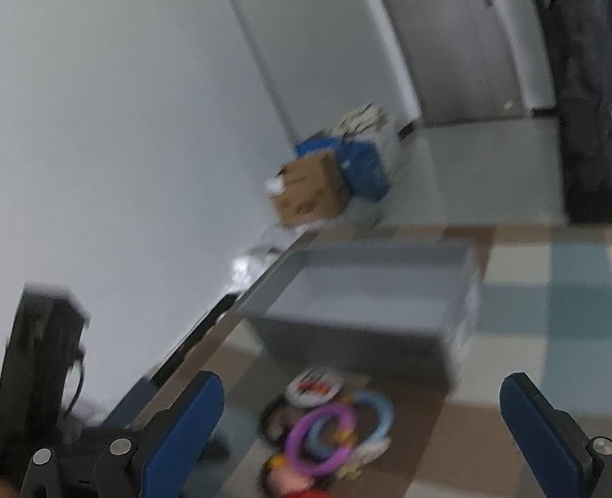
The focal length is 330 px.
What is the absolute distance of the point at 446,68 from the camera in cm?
205.3

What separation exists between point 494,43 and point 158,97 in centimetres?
211.4

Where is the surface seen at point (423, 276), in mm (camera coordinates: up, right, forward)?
(-23, 100, 272)

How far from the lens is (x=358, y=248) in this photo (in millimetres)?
297

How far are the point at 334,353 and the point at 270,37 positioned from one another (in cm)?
159.3

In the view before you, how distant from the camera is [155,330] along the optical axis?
1.05 metres

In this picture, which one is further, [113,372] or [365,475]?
[113,372]

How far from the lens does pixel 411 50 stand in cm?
211.9

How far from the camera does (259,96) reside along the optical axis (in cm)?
133.1

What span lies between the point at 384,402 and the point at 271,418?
9.6cm

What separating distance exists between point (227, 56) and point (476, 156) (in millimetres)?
1356

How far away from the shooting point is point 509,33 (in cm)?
158.8

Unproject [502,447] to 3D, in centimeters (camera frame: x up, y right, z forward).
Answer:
(-11.7, 11.2, 14.3)

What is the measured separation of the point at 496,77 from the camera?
1.85 meters

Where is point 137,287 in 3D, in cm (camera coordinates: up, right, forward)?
(-11.4, -57.3, 100.7)

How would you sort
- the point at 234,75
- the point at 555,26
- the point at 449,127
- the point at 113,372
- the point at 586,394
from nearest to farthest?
1. the point at 586,394
2. the point at 555,26
3. the point at 113,372
4. the point at 234,75
5. the point at 449,127

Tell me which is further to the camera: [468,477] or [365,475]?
[365,475]

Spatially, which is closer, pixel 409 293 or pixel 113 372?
pixel 409 293

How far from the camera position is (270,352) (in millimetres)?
303

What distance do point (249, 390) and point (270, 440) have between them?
0.218 feet

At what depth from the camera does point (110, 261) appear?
0.94 m

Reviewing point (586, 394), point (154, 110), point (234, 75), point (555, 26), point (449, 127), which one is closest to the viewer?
point (586, 394)

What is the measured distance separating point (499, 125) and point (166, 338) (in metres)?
2.35
